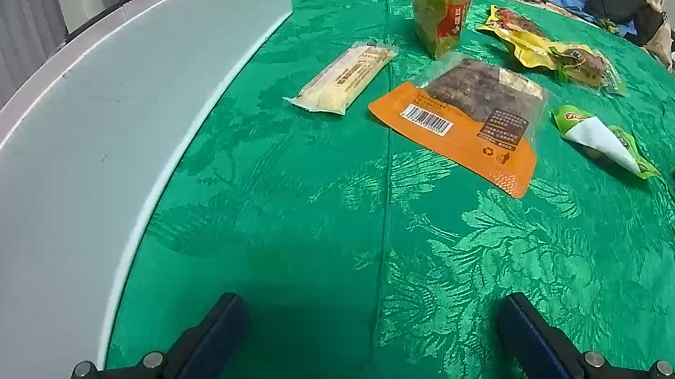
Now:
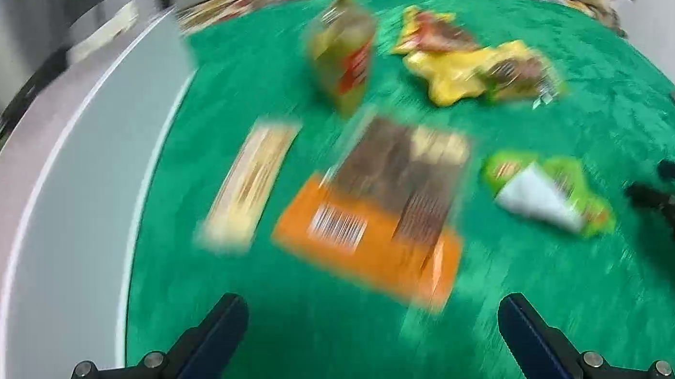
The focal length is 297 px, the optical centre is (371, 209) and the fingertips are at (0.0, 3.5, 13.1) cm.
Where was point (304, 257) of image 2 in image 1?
[396, 129]
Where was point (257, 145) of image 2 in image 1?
[357, 54]
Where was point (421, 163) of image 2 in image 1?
[505, 90]
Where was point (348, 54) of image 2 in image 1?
[450, 2]
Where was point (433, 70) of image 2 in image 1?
[514, 43]
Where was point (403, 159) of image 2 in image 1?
[488, 88]
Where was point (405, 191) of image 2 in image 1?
[490, 106]
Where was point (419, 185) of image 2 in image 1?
[502, 105]
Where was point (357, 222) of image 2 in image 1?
[446, 118]
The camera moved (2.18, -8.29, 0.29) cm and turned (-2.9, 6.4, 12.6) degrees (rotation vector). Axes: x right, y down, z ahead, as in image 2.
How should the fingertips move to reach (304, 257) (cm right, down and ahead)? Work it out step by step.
Same point in image 1: (396, 129)
Lens distortion: small
Without the rotation = (396, 129) rotated by (2.9, -6.4, -12.6) degrees = (343, 113)
Disparity in y = 113 − 257 = -144 px
Pixels from centre = 113 − 209 = -96 px
Depth = (focal length × move down − pixels from centre × move ahead) / disparity = (297 × (-8.29) − (-96) × 0.29) / (-144) = (-2462.13 − (-27.84)) / (-144) = -2434.29 / (-144) = 16.9 cm
Right of the camera = (x − centre x) × depth / focal length = (304 − 371) × 16.9 / 297 = -3.8 cm
Down from the camera = (y − centre y) × depth / focal length = (257 − 209) × 16.9 / 297 = 2.7 cm
From the fingertips = (right, down, depth) − fingertips = (-3.8, 2.7, 16.9) − (0.0, 3.5, 13.1) = (-3.8, -0.8, 3.8) cm
Would closing now pinch that exact spot? no
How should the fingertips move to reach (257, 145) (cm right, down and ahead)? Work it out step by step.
Same point in image 1: (357, 54)
Lens distortion: too large to triangulate
Depth ≈ 20.3 cm
Right of the camera ≈ -8.4 cm
Down from the camera ≈ -4.7 cm
From the fingertips = (right, down, depth) − fingertips = (-8.4, -4.7, 20.3) − (0.0, 3.5, 13.1) = (-8.4, -8.2, 7.2) cm
Would closing now pinch that exact spot? no
